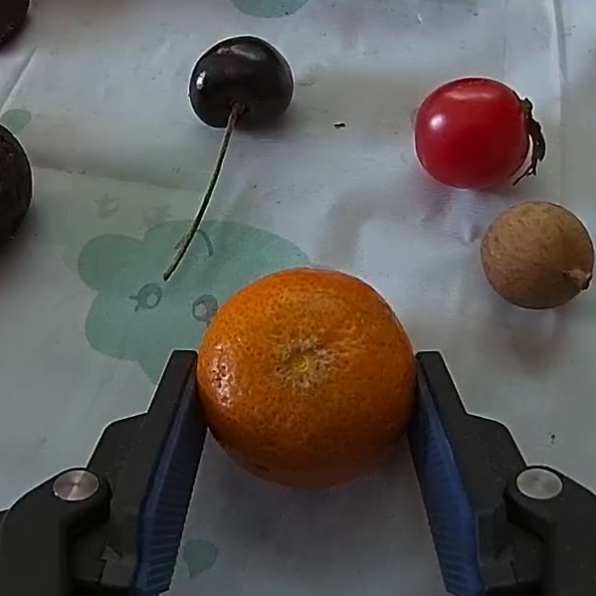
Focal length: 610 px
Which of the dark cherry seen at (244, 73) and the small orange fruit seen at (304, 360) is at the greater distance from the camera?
dark cherry
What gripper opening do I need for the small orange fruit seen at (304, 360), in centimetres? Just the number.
3.8
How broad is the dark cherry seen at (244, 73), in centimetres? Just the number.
2.7
